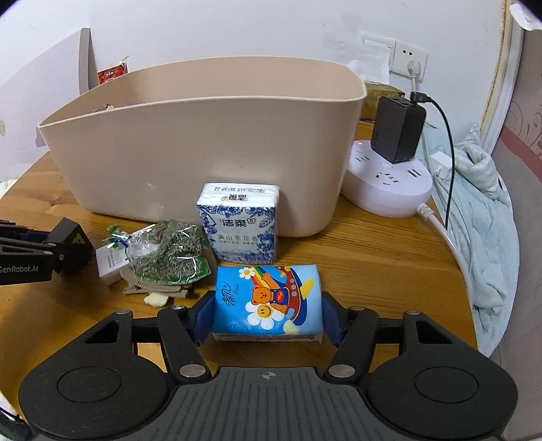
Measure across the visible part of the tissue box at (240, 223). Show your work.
Real size: about 4.8 cm
Endpoints: (201, 221), (275, 225)
Size in pixels = sqrt((275 - 201)^2 + (225 - 221)^2) = 74 px
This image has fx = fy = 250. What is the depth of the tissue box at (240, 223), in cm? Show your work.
Distance from the camera = focal length * real size / size in pixels = 250 * 4.8 / 74 = 16.2 cm
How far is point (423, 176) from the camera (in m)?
0.237
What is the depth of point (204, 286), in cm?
17.9
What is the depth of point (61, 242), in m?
0.163
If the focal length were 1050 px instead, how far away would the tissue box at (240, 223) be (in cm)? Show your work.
Distance from the camera = focal length * real size / size in pixels = 1050 * 4.8 / 74 = 68.1 cm
